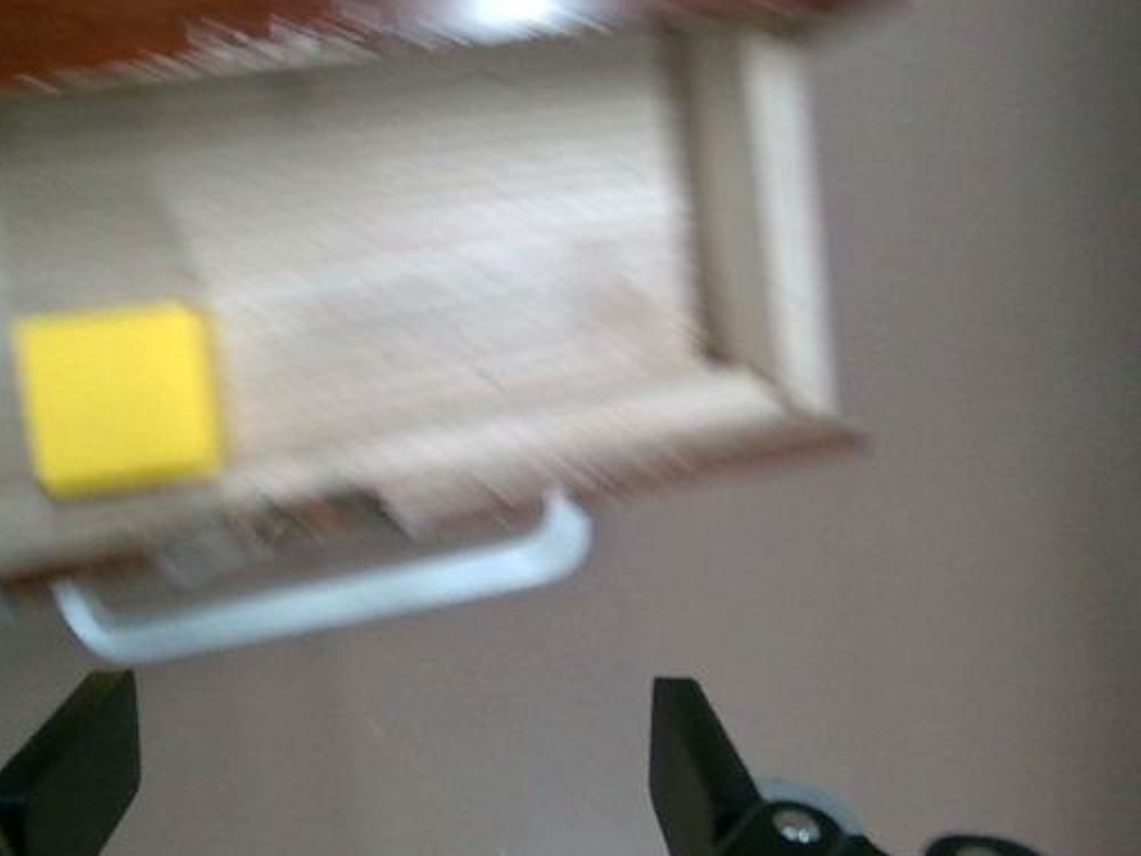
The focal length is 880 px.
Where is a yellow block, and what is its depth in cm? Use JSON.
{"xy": [116, 381], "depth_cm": 25.5}
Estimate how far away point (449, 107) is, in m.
0.30
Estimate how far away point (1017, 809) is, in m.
0.51
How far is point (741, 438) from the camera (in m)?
0.27
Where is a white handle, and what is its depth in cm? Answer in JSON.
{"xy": [331, 601], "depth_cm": 28.0}
